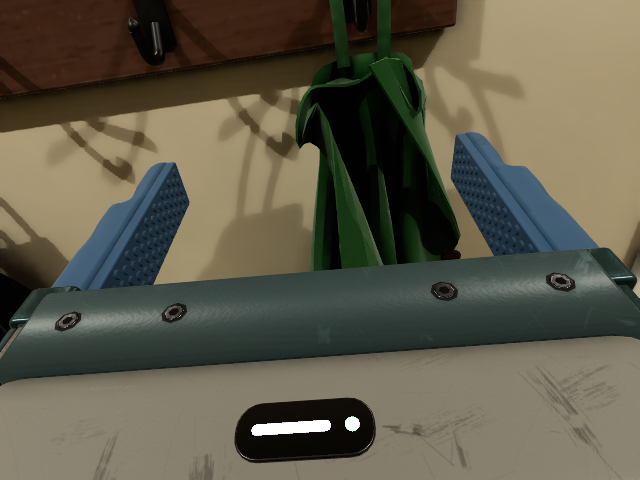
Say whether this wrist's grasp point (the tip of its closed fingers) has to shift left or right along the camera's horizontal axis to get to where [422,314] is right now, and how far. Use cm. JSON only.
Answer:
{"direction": "right", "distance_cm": 2.0}

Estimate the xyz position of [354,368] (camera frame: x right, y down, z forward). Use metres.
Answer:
(0.005, 0.020, 0.060)

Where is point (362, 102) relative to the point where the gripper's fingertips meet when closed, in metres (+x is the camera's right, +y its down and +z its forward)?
(0.031, -0.065, 0.105)

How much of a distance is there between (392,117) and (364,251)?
0.098 m

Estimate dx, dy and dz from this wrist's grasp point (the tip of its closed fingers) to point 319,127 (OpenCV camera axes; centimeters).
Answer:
(0.1, -3.9, 7.4)

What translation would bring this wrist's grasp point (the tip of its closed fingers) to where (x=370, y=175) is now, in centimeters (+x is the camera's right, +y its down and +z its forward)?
(3.8, -1.7, 12.0)

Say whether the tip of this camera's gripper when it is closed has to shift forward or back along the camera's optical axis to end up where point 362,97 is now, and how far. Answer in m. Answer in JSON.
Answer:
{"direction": "forward", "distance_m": 0.104}

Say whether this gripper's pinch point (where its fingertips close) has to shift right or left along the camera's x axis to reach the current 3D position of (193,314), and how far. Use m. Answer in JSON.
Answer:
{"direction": "left", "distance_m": 0.022}

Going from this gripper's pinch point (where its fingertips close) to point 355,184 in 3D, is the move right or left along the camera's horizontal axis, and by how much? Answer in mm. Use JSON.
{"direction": "right", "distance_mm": 32}

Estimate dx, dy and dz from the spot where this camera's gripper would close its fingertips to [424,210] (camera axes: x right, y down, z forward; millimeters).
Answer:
(87, 5, 160)

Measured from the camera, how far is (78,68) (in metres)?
0.312

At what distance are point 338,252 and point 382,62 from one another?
17.7cm

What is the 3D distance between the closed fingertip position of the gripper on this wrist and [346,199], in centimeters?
7.7

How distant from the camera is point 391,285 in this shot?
0.243 ft

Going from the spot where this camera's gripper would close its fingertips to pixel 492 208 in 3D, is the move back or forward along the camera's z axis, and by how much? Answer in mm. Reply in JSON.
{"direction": "back", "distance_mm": 39}

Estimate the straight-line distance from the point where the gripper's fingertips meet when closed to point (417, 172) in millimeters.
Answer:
155

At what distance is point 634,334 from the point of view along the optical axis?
0.064 m

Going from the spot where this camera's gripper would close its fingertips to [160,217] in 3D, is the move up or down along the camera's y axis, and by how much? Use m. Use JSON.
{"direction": "down", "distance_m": 0.021}

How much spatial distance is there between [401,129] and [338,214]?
94mm

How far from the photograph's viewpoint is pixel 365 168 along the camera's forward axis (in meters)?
0.311
